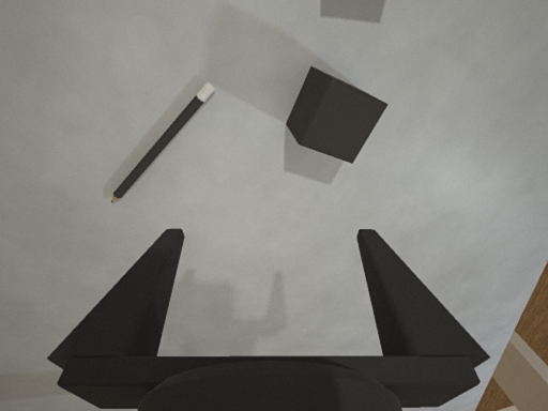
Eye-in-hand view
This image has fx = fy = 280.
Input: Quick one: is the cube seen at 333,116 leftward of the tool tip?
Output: no
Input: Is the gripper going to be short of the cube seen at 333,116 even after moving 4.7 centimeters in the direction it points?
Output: yes
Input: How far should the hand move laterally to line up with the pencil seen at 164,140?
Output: left: 3.3 inches
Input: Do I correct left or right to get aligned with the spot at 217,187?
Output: left
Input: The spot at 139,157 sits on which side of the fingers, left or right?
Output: left
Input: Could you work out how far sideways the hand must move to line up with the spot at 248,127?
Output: left: 0.7 inches
